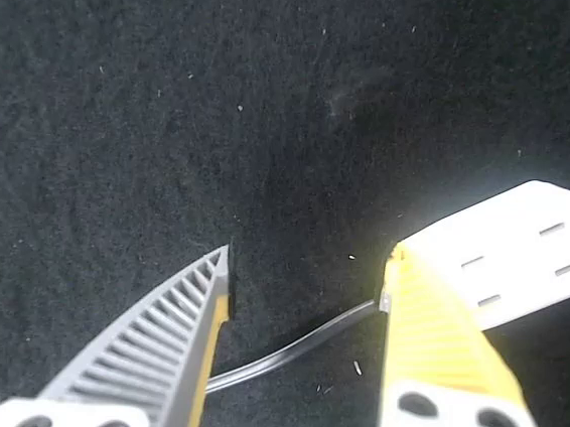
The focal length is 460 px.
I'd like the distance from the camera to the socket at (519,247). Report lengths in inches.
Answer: 4.9 inches
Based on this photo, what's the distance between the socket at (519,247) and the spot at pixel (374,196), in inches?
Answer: 1.7 inches
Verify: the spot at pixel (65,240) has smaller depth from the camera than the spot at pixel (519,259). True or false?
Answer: false
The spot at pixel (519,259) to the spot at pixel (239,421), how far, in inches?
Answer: 4.0 inches
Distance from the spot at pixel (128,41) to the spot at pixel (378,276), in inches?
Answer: 4.2 inches
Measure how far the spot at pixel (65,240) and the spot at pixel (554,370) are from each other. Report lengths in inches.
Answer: 6.4 inches
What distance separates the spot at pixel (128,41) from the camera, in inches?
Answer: 5.5 inches
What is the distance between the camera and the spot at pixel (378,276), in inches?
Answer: 5.8 inches
